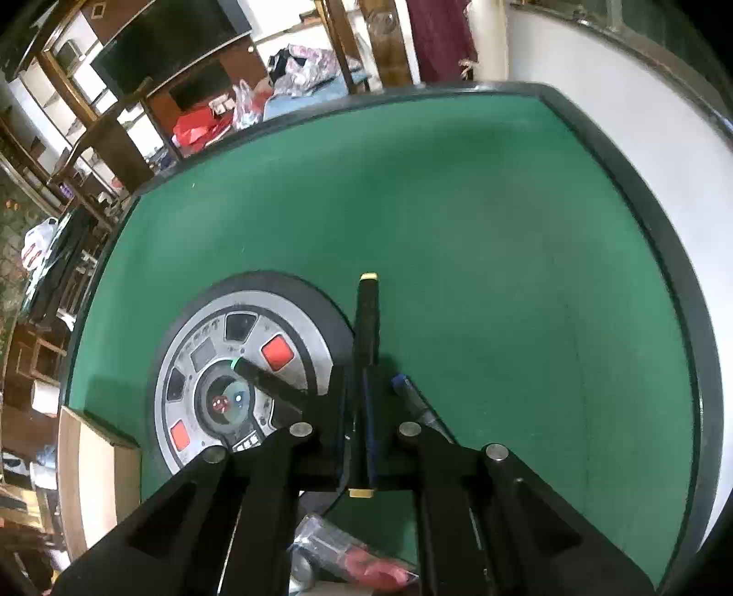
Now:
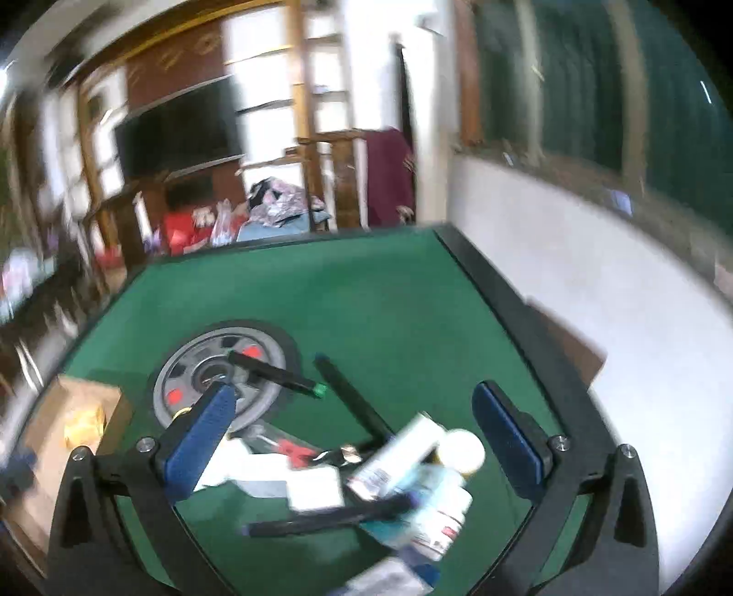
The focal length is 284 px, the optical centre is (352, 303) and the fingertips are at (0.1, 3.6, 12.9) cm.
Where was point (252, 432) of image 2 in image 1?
[304, 532]
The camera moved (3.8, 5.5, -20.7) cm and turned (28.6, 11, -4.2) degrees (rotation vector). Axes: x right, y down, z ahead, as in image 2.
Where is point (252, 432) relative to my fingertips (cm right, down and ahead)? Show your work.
Match in image 1: (304, 532)
Lens distortion: too large to triangulate
Depth ≈ 25.6 cm
Right of the camera ≈ -10.3 cm
Down from the camera ≈ 13.2 cm
Offset = (right, down, depth) − fingertips = (-10.3, 13.2, 25.6) − (0.1, 3.6, 12.9) = (-10.4, 9.6, 12.7) cm
Between the fingers? no
